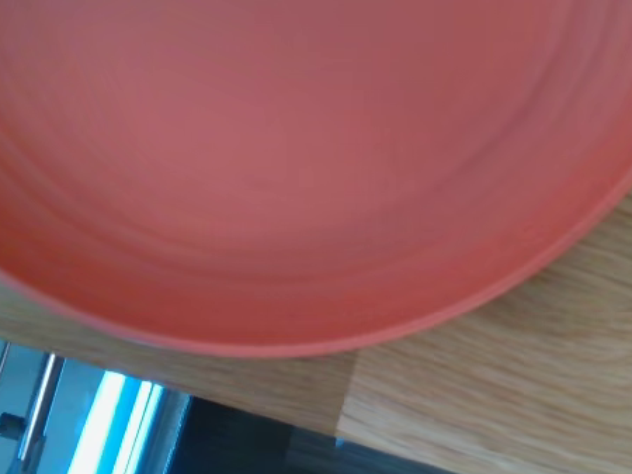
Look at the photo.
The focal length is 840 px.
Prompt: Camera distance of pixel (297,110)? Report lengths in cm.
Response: 21.0

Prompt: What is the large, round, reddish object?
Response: A plate

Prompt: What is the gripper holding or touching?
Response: No gripper is visible in the photo, so nothing can be seen being held or touched.

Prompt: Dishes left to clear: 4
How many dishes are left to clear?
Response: There are 4 dishes left to clear.

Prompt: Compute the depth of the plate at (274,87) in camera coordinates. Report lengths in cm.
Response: 21.0

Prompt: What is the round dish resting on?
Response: The round dish is on a wooden surface.

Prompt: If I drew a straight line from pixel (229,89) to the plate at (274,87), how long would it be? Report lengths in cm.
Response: 1.1

